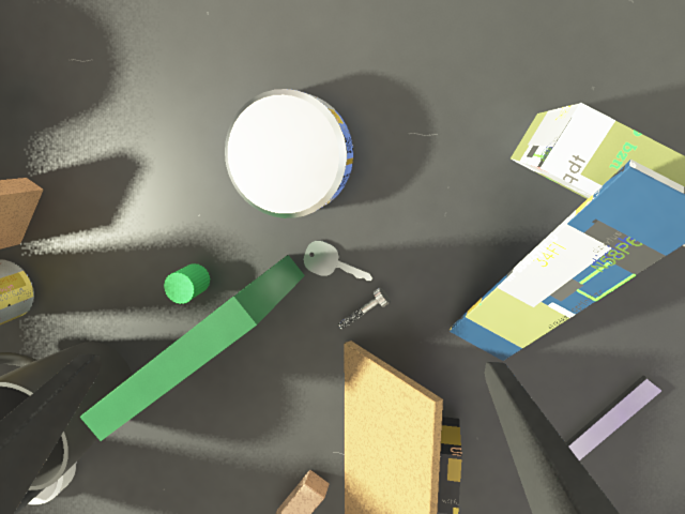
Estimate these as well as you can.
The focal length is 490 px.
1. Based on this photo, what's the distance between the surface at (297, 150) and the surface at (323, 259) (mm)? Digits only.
88
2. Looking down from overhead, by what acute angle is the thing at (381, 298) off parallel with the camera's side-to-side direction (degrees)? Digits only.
39
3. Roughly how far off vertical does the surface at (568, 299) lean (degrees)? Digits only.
50
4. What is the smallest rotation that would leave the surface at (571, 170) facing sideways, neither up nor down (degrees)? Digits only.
90
